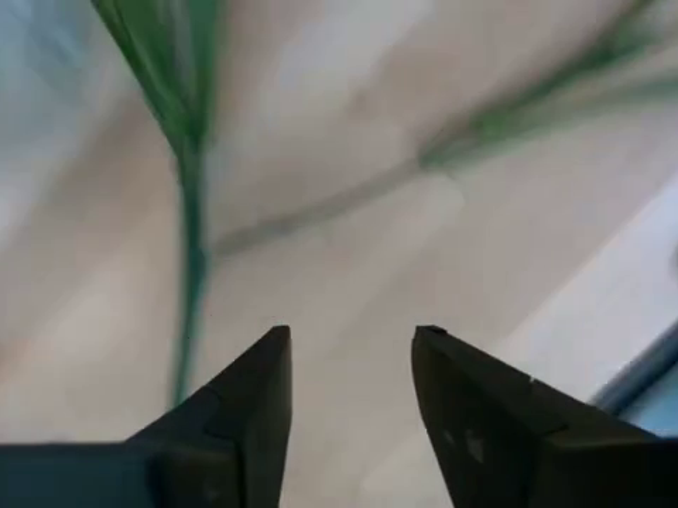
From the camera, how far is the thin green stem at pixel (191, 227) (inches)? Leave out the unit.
5.3

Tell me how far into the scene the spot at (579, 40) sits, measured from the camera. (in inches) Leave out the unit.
5.4

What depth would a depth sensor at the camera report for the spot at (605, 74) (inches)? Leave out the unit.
5.5

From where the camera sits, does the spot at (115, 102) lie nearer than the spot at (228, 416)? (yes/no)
No.

